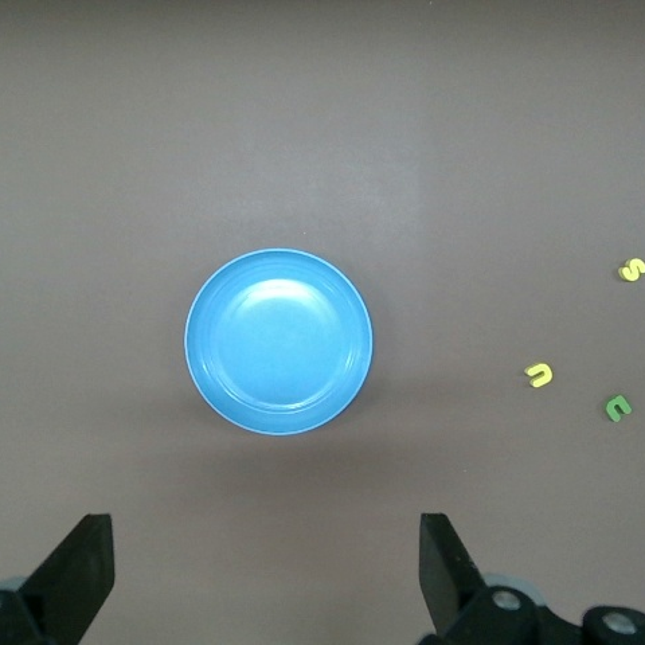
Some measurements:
**fingertips—the blue plate at (277, 343) distance, in metres?**
around 0.406 meters

